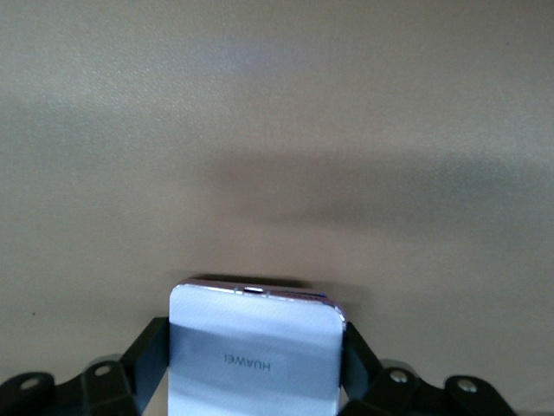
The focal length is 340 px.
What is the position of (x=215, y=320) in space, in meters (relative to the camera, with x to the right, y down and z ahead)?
(-0.026, 0.045, 0.135)

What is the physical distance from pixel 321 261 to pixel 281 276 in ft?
0.063

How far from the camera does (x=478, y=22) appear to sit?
0.424 ft

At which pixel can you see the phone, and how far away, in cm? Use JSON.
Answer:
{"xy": [253, 347], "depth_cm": 13.3}

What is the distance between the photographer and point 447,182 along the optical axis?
14.2cm

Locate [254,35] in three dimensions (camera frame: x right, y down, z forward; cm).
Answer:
(-1.0, -6.9, 13.2)

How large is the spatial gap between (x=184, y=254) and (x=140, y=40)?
91 millimetres

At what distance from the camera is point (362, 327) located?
0.157 m

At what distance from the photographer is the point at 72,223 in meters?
0.149

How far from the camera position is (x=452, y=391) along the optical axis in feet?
0.315

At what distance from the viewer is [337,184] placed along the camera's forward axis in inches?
5.64

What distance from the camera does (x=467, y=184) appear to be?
0.466ft

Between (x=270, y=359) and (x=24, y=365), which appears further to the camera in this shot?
(x=24, y=365)

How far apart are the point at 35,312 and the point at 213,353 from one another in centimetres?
9.3

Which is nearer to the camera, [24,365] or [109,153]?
[109,153]

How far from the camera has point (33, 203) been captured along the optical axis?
14.8cm

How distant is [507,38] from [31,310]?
9.43 inches
